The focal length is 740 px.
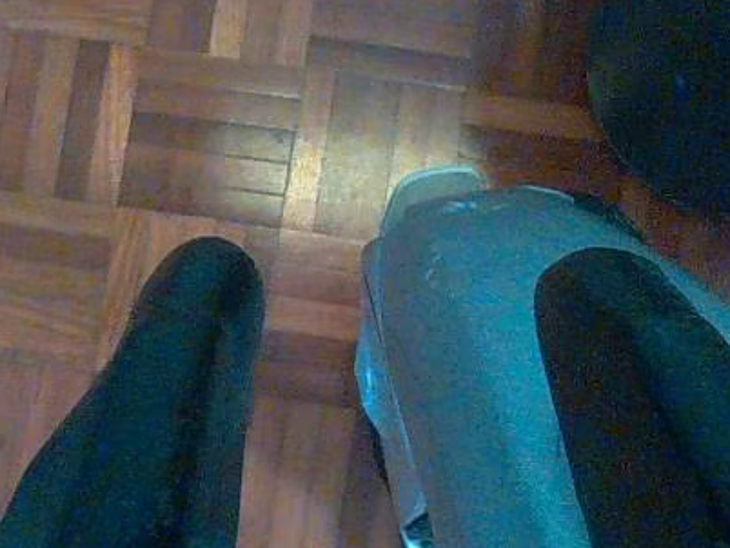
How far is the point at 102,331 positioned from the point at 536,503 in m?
0.502

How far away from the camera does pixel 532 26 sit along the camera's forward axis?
0.562 metres

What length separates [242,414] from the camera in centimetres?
8.6

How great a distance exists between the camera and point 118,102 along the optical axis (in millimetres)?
557

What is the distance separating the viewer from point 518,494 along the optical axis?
0.110 metres

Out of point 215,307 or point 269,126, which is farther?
point 269,126

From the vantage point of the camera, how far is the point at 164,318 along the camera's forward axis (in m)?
0.078

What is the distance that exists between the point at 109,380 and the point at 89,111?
0.541 metres

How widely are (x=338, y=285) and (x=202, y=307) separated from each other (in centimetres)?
48.0

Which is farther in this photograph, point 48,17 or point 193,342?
point 48,17

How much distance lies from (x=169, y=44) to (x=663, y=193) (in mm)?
389

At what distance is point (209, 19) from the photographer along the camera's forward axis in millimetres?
558

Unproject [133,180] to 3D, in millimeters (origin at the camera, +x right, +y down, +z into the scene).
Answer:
(-177, -72, 557)

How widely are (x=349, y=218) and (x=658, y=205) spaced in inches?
9.31

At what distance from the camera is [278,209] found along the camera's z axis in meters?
0.560

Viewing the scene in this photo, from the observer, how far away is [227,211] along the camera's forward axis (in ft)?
1.833

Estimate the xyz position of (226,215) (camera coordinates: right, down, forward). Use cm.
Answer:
(-10.6, -4.5, 55.9)

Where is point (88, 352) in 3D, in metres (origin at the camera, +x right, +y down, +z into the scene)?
(-0.210, 0.060, 0.556)

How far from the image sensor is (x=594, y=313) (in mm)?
88

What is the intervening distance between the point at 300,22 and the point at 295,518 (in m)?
0.378

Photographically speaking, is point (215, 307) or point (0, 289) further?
point (0, 289)
